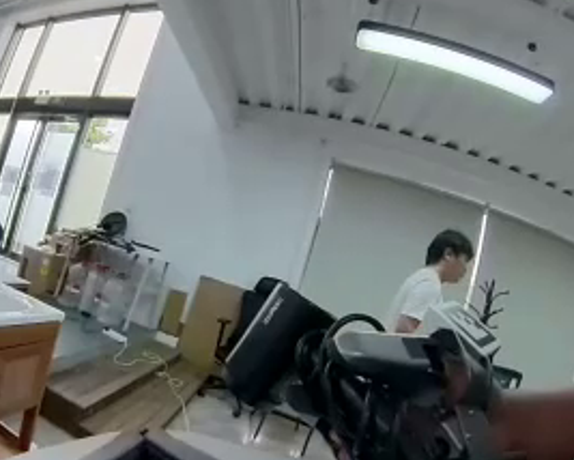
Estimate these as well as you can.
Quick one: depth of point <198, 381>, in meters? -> Approximately 2.599 m.
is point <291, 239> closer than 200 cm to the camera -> nope
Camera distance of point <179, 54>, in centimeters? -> Roughly 371.2 cm from the viewpoint.
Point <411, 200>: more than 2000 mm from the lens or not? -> yep
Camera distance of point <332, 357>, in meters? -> It's 0.232 m away.
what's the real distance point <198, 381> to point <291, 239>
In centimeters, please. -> Approximately 162.8 cm.
